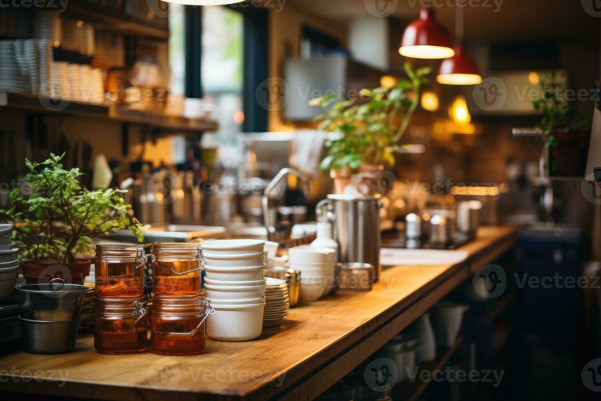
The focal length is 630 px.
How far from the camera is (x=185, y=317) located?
1.55 m

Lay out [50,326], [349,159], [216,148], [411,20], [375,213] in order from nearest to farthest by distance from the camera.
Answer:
[50,326], [375,213], [349,159], [216,148], [411,20]

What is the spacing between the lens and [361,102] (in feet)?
19.1

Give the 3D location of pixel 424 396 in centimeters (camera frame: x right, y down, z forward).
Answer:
(62, 97, 313)

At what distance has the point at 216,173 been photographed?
15.3 ft

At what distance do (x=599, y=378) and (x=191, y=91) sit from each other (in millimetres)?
3645

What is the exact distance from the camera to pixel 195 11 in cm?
488

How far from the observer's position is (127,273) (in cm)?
162

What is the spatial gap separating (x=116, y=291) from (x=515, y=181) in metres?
7.66

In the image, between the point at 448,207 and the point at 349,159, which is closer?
the point at 349,159

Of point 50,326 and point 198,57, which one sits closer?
point 50,326

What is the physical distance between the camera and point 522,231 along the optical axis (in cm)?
659

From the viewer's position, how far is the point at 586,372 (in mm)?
4562

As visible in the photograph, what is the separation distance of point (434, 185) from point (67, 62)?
5.67 metres

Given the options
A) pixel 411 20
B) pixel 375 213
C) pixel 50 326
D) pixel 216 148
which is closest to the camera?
pixel 50 326

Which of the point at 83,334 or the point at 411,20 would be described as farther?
the point at 411,20

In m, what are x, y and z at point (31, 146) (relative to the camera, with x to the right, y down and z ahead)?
(-1.34, -0.27, 3.13)

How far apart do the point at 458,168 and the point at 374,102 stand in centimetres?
585

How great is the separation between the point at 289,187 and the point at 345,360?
150 inches

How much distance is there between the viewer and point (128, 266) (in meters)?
1.62

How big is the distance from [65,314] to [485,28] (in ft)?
21.7

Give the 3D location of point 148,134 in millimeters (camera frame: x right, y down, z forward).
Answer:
(-998, -431, 4129)

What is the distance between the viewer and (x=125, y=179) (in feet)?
12.6
